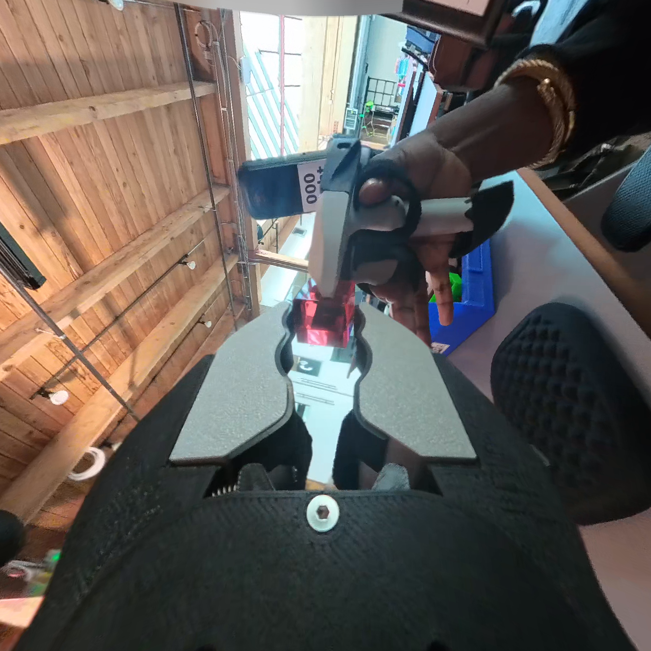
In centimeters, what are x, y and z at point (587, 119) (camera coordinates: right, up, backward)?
(18.6, 14.6, -19.4)

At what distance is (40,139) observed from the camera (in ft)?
6.747

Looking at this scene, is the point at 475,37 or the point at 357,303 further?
the point at 475,37

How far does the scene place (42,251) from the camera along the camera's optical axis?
224.5 centimetres

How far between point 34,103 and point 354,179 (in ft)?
10.482

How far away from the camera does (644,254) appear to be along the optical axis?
50.2 centimetres

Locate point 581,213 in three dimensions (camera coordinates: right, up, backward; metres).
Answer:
(0.379, 0.166, -0.404)

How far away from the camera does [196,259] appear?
4.394 m

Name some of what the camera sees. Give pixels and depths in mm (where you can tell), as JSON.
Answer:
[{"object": "blue bin", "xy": [468, 306], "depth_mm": 379}, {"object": "clear red cube", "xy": [322, 322]}]

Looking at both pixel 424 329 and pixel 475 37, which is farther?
pixel 475 37

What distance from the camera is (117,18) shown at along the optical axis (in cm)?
240.3

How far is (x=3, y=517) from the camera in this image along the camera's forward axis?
2.003 metres

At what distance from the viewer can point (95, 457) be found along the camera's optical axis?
9.249 feet

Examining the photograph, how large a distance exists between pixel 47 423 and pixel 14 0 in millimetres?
3240

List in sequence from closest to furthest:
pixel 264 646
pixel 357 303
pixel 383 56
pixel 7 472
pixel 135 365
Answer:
pixel 264 646, pixel 357 303, pixel 7 472, pixel 135 365, pixel 383 56

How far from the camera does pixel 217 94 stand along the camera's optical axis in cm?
358.3

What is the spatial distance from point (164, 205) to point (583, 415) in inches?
167.81

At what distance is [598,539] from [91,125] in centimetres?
365.8
